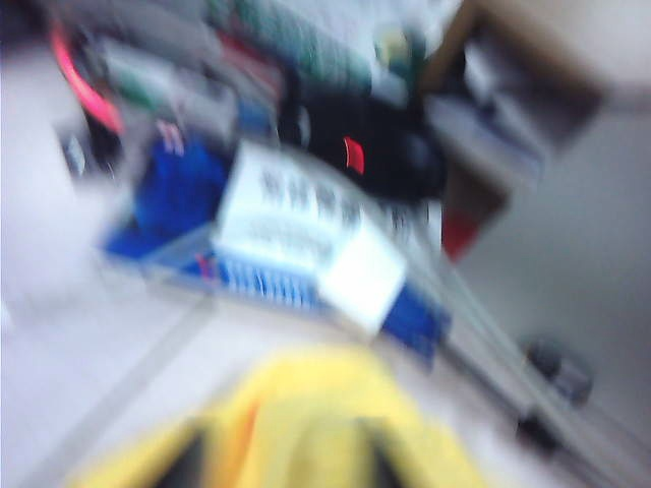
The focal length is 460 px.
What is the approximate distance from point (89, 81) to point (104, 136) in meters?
0.04

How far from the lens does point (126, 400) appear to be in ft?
0.78

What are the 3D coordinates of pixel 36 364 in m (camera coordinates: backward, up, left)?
(-0.233, -0.061, 0.148)

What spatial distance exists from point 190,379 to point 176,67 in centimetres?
19.3

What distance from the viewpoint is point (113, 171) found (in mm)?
288

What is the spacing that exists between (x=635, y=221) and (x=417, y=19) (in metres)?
0.21

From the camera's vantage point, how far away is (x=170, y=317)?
0.26 metres

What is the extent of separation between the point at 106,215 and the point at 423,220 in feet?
0.65

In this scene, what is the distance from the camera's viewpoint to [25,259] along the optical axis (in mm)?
257

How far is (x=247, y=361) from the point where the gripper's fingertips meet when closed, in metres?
0.17

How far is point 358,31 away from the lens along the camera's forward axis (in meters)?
0.31

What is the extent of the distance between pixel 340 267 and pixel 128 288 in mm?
120

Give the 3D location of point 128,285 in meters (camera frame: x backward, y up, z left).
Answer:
(-0.247, -0.023, 0.108)

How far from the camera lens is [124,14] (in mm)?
280

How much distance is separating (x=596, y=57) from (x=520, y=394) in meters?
0.19

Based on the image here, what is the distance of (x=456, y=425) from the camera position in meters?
0.28

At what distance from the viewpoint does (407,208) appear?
11.46 inches

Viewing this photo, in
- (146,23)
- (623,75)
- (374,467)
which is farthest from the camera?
(146,23)

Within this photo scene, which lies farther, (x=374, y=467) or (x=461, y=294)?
(x=461, y=294)

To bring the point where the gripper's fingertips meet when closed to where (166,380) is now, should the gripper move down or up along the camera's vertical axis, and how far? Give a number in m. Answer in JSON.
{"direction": "down", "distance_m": 0.036}

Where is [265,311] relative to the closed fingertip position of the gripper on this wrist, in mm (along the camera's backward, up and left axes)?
(-172, -3, 29)

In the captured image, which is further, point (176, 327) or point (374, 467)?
point (176, 327)

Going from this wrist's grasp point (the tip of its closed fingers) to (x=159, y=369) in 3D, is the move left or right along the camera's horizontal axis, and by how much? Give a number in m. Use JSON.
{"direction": "left", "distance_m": 0.083}

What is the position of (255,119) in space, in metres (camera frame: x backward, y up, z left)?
(-0.309, 0.082, 0.050)

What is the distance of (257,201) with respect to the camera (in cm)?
28.5

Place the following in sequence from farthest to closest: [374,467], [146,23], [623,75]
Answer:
[146,23] → [623,75] → [374,467]
